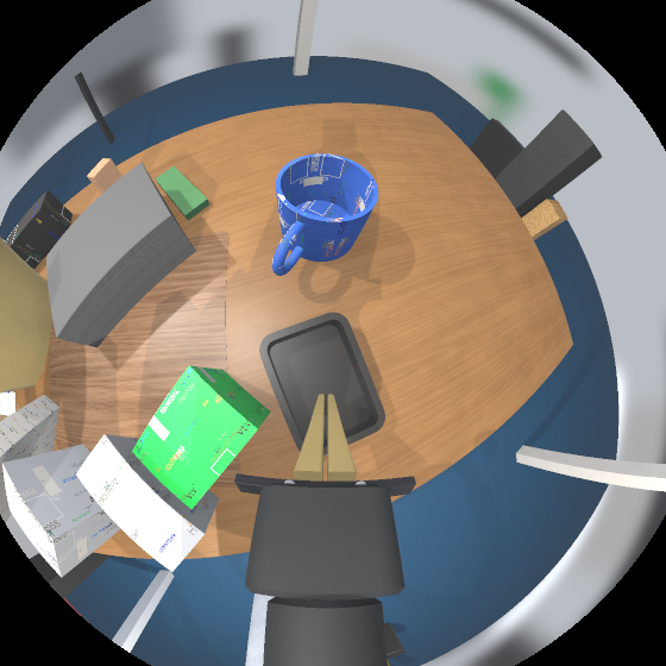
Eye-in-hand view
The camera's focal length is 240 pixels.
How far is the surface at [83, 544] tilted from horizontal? roughly 90°
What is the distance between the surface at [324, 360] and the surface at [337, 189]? roughly 7.3 inches
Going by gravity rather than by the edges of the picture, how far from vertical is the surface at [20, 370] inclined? roughly 9°
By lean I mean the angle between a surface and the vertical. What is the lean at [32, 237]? roughly 0°
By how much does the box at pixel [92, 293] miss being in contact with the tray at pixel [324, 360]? roughly 5.3 inches
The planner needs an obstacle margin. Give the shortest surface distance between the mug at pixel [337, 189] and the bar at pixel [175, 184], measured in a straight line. roughly 4.0 inches
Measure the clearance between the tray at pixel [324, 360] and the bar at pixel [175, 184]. roughly 7.3 inches
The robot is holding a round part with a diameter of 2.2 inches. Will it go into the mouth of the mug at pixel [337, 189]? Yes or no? yes
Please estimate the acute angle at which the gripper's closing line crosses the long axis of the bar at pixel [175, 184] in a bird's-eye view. roughly 44°
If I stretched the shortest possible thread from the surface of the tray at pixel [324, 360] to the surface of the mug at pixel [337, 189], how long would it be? roughly 1.8 inches
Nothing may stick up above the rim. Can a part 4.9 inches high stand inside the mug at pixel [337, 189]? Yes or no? no
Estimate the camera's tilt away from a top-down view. roughly 14°
